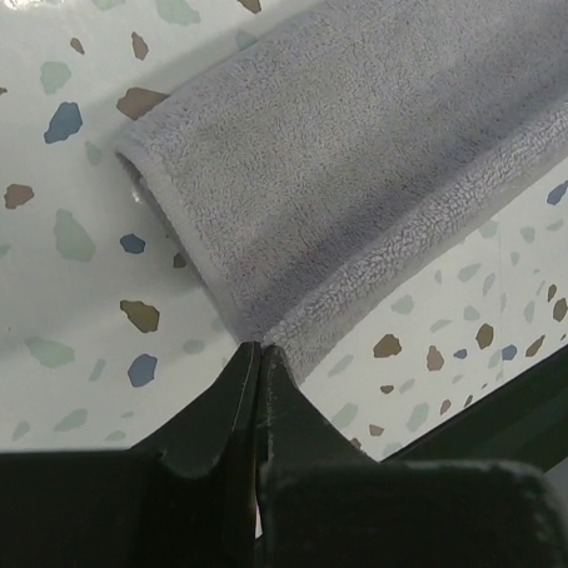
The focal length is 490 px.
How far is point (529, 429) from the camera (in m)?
0.363
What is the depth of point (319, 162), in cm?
18.4
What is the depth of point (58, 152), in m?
0.167
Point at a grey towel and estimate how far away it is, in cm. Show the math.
Pixel: (312, 168)
Edge pixels: (330, 0), (502, 204)
Size in the image = sqrt((502 - 330)^2 + (204 - 0)^2) = 267 px
Physical size ≈ 10.3 cm
Distance = focal length * physical size / size in the image = 490 * 10.3 / 267 = 18.9 cm
